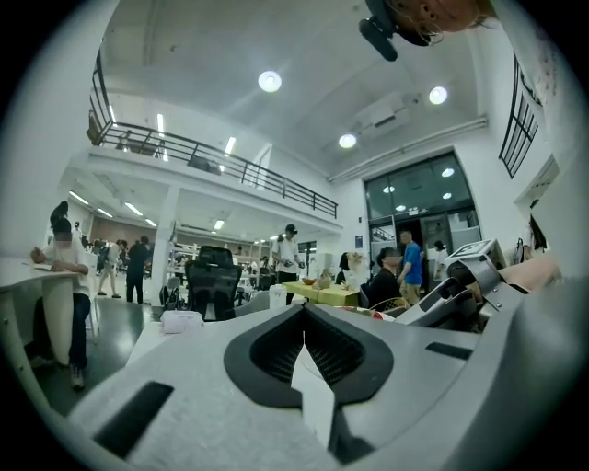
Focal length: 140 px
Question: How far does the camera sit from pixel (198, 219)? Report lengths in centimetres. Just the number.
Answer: 421

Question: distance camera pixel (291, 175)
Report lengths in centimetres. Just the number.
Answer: 464

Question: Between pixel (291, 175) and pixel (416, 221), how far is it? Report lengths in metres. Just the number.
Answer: 4.46

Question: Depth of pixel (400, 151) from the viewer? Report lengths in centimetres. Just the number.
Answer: 378

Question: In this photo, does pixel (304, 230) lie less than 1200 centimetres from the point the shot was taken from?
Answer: Yes

